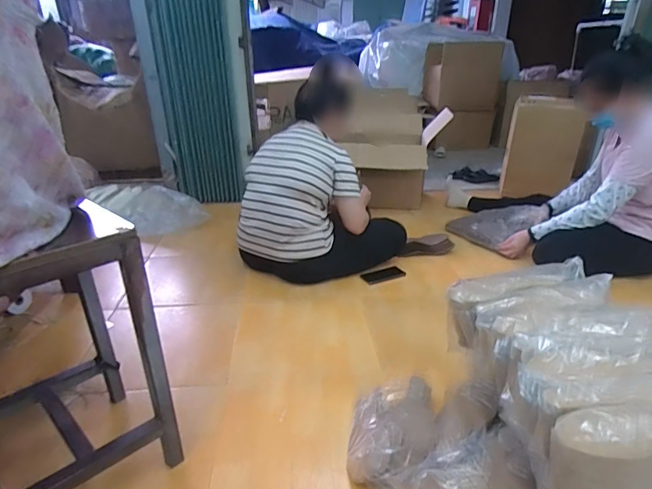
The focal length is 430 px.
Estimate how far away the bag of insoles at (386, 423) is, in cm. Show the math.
Endpoints: (421, 377), (351, 481)
Actual size ≈ 25.7 cm
Apparent size = √((421 − 351)² + (481 − 377)²) = 125 px
Distance from the camera = focal length × actual size ÷ apparent size = 430 × 25.7 ÷ 125 = 88.4 cm
